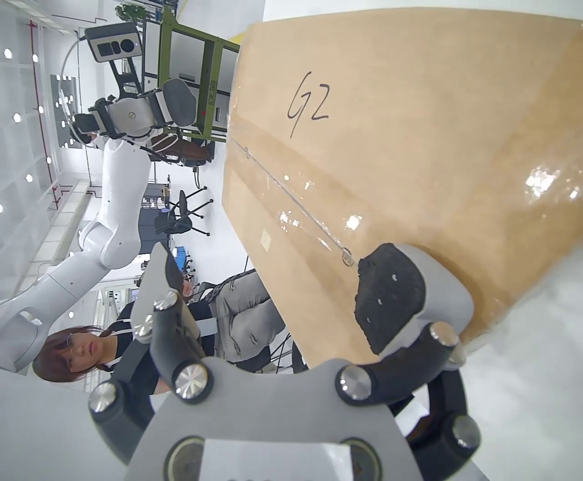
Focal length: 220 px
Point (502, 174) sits 2.6 inches from the camera.
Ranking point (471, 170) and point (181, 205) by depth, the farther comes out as point (181, 205).
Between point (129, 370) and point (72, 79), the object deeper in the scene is point (72, 79).
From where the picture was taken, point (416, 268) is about 2.9 inches away.
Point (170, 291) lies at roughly 3.4 inches from the camera.
